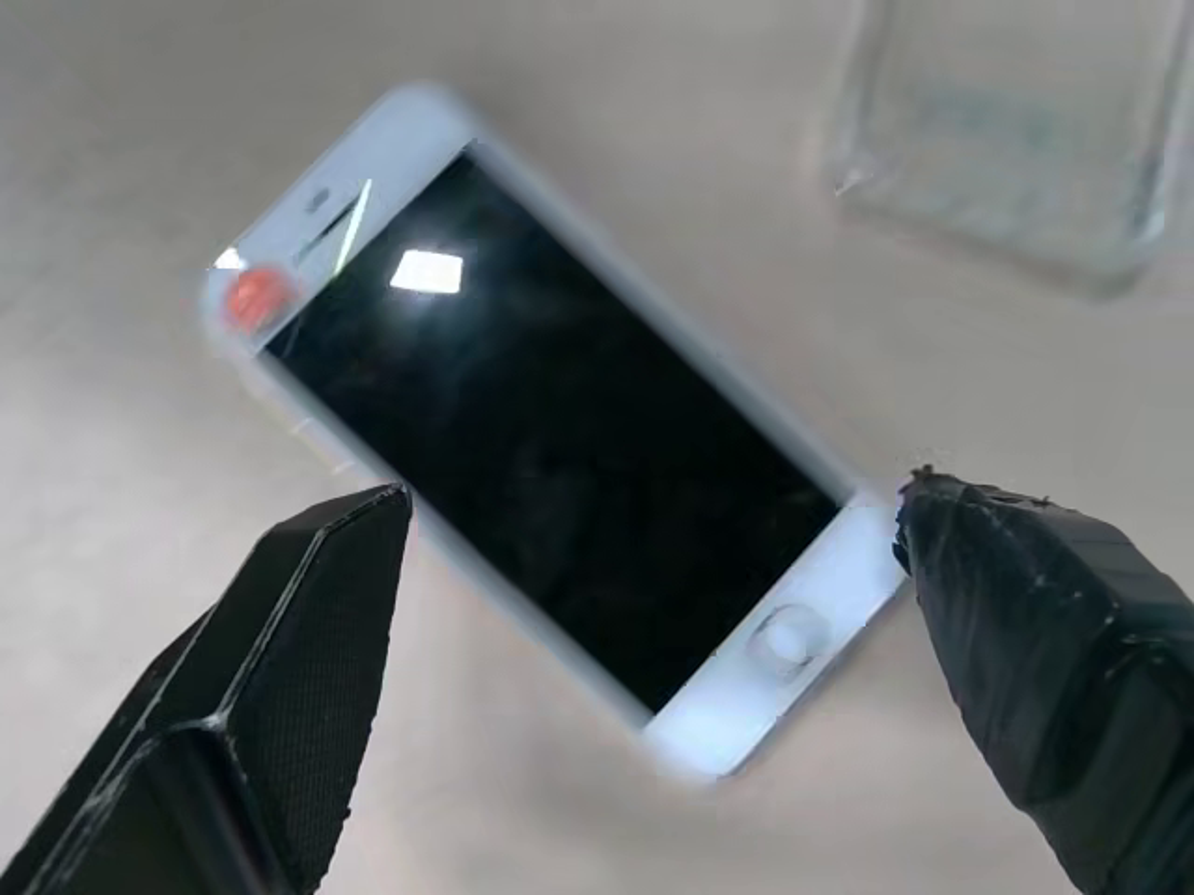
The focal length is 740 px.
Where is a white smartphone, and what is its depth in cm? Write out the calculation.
Location: (437, 325)
Edge pixels: (294, 187), (815, 678)
Size in pixels = √((815 - 294)² + (678 - 187)²) = 716 px
Physical size ≈ 11.7 cm
Distance = focal length × physical size / size in pixels = 740 × 11.7 / 716 = 12.1 cm
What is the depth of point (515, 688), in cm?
11.3
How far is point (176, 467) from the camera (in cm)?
12.2
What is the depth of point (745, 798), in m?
0.113
